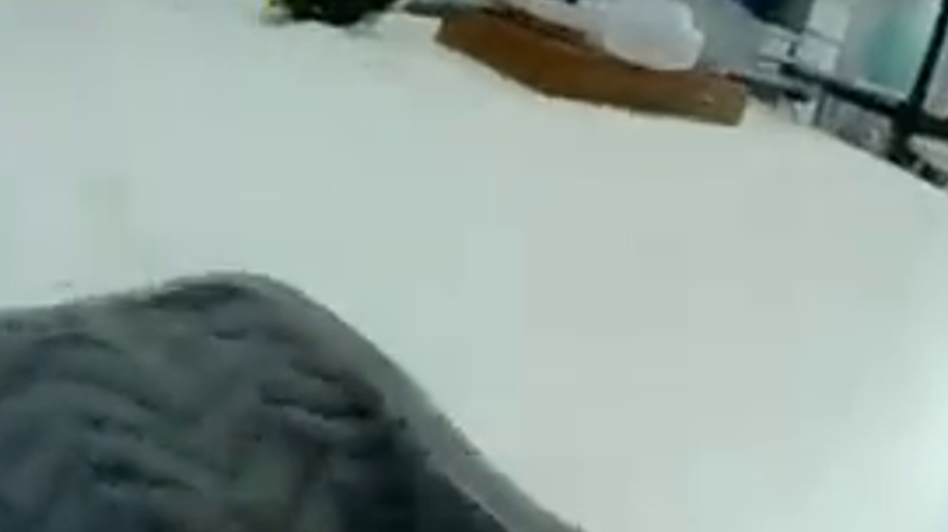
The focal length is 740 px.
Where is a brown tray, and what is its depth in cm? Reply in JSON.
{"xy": [533, 54], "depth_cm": 75.1}
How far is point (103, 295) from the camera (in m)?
0.201
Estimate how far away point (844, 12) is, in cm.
412.2
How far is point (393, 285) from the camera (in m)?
0.273
